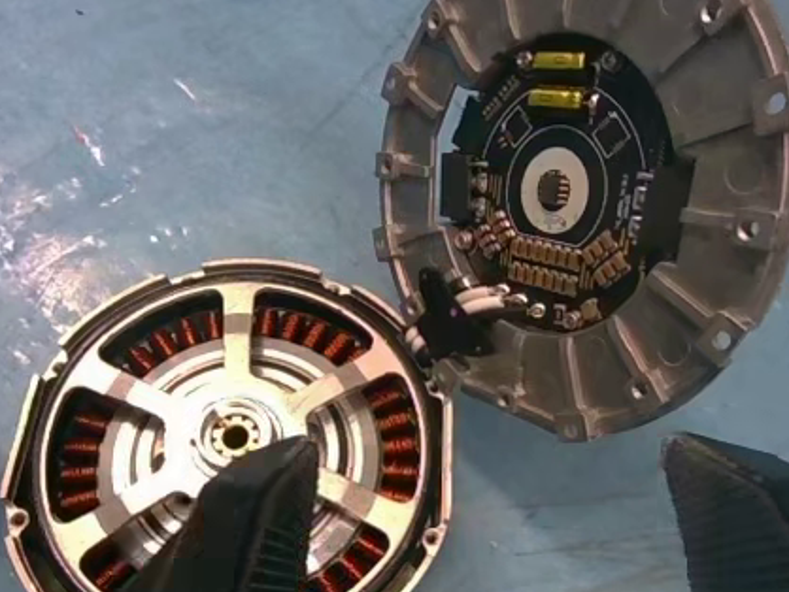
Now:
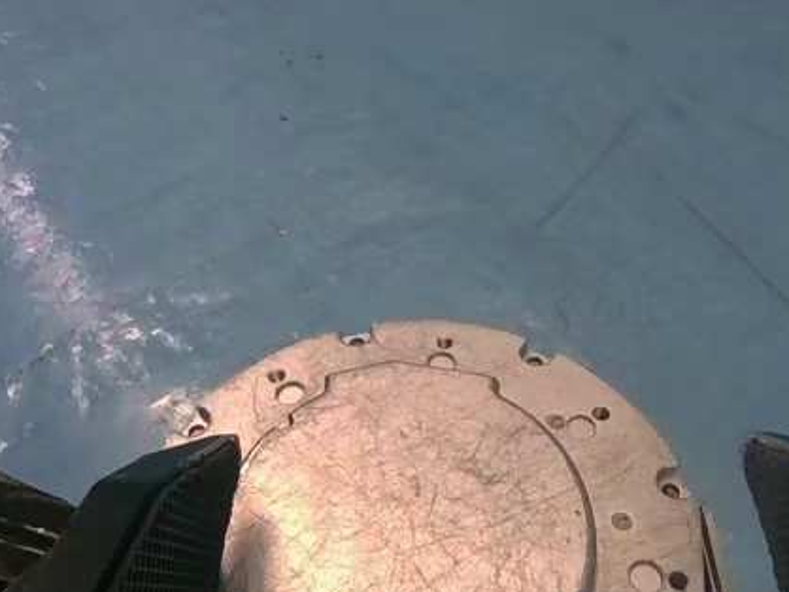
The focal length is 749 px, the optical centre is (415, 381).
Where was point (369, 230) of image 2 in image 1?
[163, 135]
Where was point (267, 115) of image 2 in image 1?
[61, 9]
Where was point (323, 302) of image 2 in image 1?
[122, 208]
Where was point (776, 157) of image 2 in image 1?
hidden
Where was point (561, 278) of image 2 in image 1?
[335, 178]
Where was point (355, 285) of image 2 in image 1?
[151, 190]
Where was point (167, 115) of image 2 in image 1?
out of view
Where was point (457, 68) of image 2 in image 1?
out of view
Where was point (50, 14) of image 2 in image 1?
out of view
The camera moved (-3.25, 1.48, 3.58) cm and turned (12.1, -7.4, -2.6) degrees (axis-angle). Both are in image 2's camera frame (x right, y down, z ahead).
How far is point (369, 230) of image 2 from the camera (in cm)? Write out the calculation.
Same point in image 1: (163, 135)
Lens distortion: small
With the camera's turn undone = (163, 135) rotated by (-12.1, 7.4, 2.6) degrees = (283, 298)
Parallax in x = 283 - 369 = -86 px
Pixels from centre = 283 - 415 = -132 px
Depth = (focal length · move right - pixels from centre · move ahead) / parallax = (749 · (-3.25) - (-132) · 3.58) / (-86) = (-2434.25 - (-472.56)) / (-86) = -1961.69 / (-86) = 22.8 cm
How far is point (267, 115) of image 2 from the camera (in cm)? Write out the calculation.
Same point in image 1: (61, 9)
Lens distortion: too large to triangulate
Estimated depth ≈ 25.5 cm
